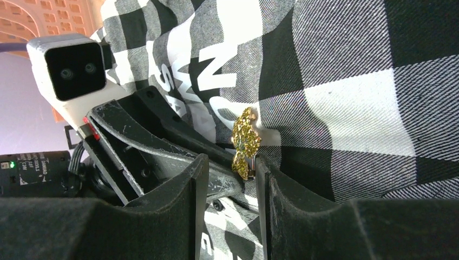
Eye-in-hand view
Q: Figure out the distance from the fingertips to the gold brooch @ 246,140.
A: 15 millimeters
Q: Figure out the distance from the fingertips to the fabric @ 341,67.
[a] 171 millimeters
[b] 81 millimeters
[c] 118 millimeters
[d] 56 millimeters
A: [b]
